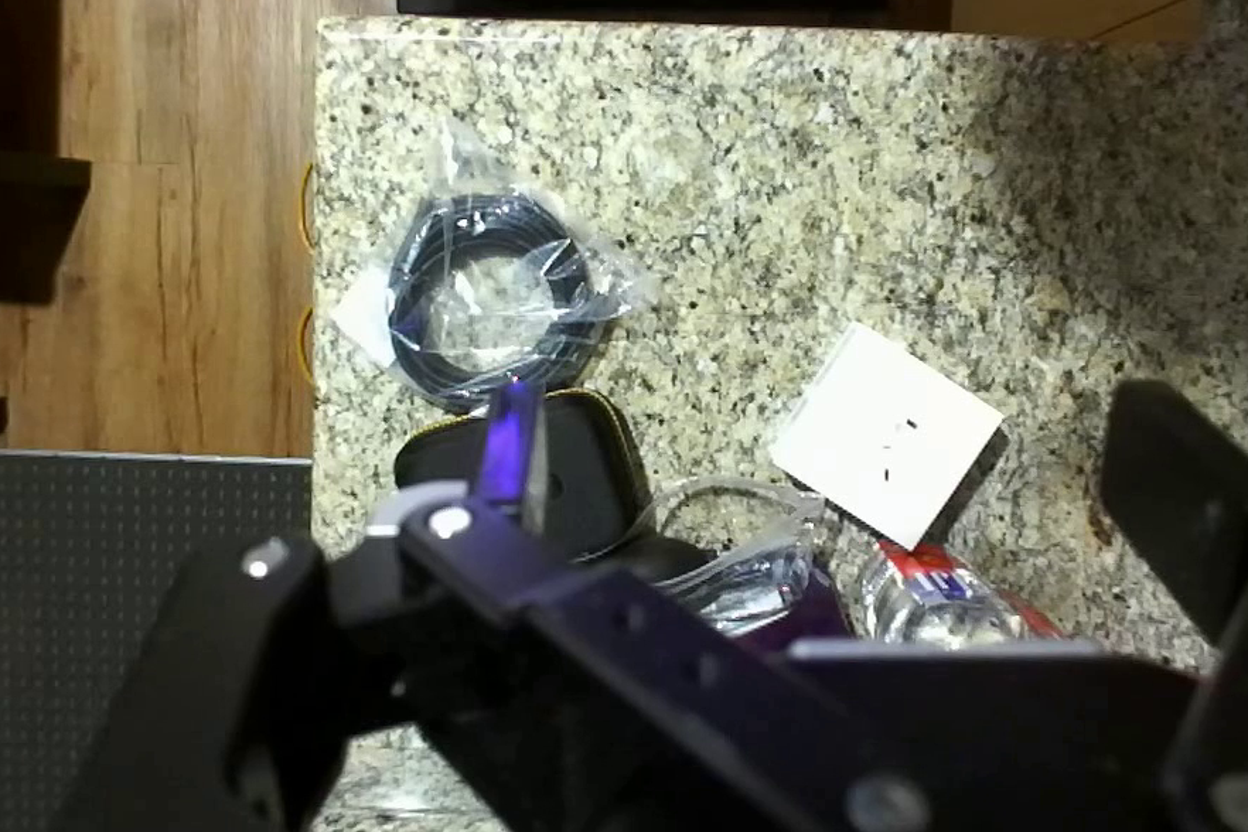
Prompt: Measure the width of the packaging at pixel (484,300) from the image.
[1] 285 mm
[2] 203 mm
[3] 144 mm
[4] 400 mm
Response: 3

